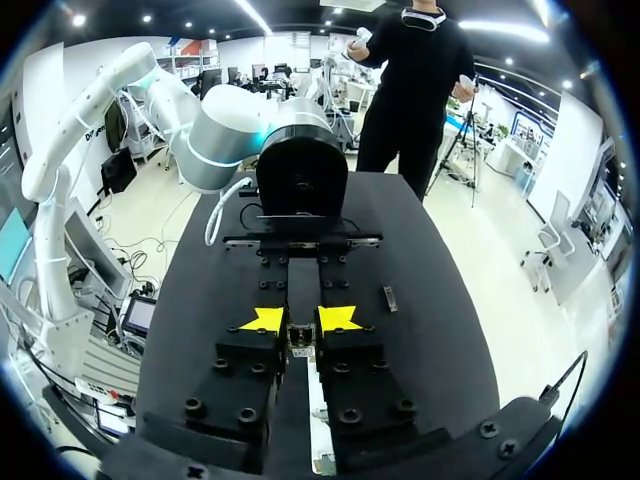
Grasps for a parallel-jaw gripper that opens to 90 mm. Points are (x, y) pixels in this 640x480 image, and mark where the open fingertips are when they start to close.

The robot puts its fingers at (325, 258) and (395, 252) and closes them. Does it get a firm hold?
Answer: Yes

